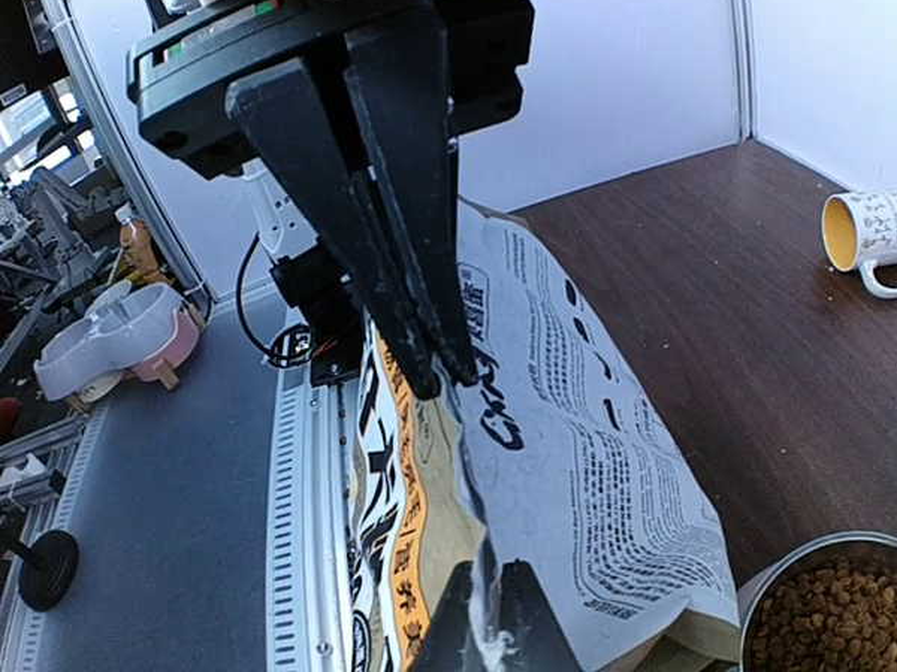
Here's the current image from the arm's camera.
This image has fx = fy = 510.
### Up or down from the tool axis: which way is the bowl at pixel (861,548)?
Down.

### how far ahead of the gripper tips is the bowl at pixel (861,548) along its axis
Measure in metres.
Approximately 0.086 metres.

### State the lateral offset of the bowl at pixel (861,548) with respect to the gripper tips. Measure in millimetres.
Right: 225 millimetres.

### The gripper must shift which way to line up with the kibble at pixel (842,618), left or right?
Right.

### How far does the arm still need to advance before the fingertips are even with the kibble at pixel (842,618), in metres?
Approximately 0.048 metres.

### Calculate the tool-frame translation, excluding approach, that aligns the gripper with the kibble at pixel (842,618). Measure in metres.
Right: 0.194 metres and down: 0.147 metres.

